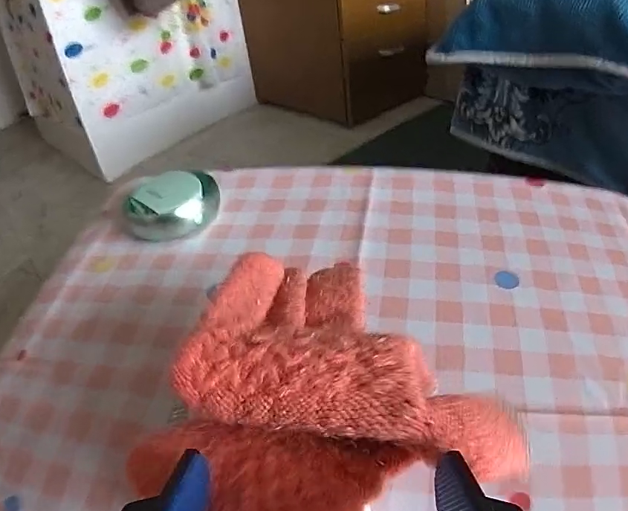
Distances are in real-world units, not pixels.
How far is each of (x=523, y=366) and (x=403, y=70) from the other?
4.367 feet

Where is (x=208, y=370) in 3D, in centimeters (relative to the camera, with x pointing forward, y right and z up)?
(12.2, -3.0, -3.1)

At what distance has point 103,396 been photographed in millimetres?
204

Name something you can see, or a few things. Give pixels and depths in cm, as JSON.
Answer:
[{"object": "orange fuzzy glove", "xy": [307, 405], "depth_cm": 11.3}]

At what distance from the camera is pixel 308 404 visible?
0.371 feet

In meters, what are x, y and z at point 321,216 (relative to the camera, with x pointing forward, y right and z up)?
(0.295, 0.005, 0.025)

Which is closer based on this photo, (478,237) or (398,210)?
(478,237)

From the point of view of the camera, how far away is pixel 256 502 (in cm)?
10.3

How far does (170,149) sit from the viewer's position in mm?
1388

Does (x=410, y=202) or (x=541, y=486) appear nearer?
(x=541, y=486)

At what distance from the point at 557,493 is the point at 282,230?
214mm

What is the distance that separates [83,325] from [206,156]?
1.130 m

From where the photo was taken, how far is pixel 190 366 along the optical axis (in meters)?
0.124

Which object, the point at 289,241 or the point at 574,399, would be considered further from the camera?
the point at 289,241

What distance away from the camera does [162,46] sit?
1.223 meters

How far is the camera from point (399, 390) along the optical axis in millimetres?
112

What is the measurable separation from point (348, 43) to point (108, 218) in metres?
1.037

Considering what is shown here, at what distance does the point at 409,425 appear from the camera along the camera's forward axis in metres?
0.107
